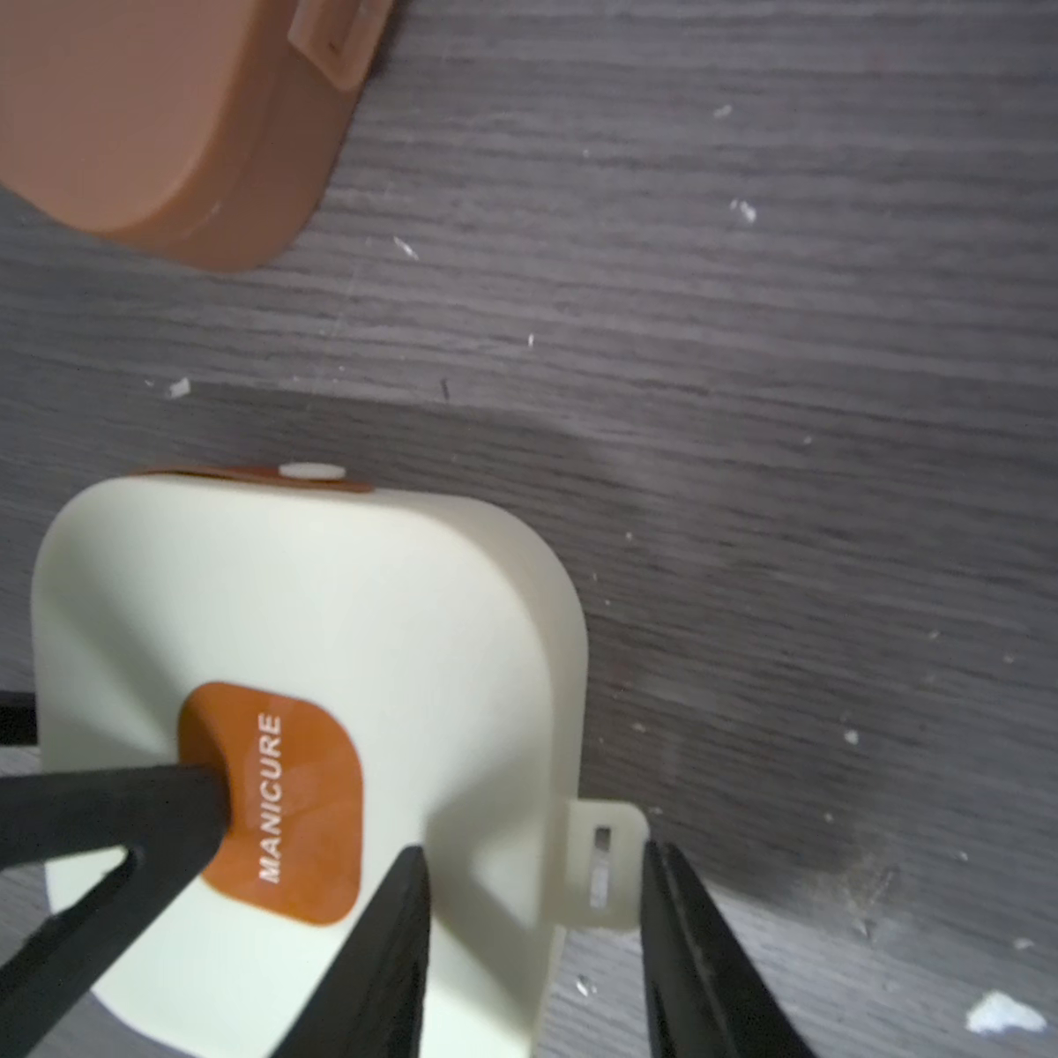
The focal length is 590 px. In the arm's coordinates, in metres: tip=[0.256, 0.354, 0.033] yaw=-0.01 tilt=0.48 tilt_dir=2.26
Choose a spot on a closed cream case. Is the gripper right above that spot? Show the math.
Closed cream case: at (327, 595)
Where the gripper would land: (562, 870)
Gap right in the image ≈ -0.035 m
Gap up in the image ≈ 0.041 m
Image right, in the arm's axes = (cos(yaw), sin(yaw)) = (cos(-0.01), sin(-0.01)) = (1.000, -0.010)
Image up, in the arm's axes = (-sin(yaw), cos(yaw)) = (0.010, 1.000)
Move = gap right × image right + gap up × image up = -0.035 × (1.000, -0.010) + 0.041 × (0.010, 1.000) = (-0.035, 0.041) m
Goal = tip + move = (0.256, 0.354) + (-0.035, 0.041) = (0.221, 0.395) m
Length of the move = √((-0.035)² + 0.041²) = 0.054 m
Lined up (within 0.02 m)? 0.054 ≥ 0.02, so no
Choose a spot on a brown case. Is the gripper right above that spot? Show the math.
Brown case: at (100, 118)
Where the gripper would land: (562, 870)
Gap right in the image ≈ -0.074 m
Gap up in the image ≈ 0.110 m
Image right, in the arm's axes = (cos(yaw), sin(yaw)) = (cos(-0.01), sin(-0.01)) = (1.000, -0.010)
Image up, in the arm's axes = (-sin(yaw), cos(yaw)) = (0.010, 1.000)
Move = gap right × image right + gap up × image up = -0.074 × (1.000, -0.010) + 0.110 × (0.010, 1.000) = (-0.073, 0.111) m
Goal = tip + move = (0.256, 0.354) + (-0.073, 0.111) = (0.183, 0.465) m
Length of the move = √((-0.073)² + 0.111²) = 0.133 m
Lined up (within 0.02 m)? 0.133 ≥ 0.02, so no
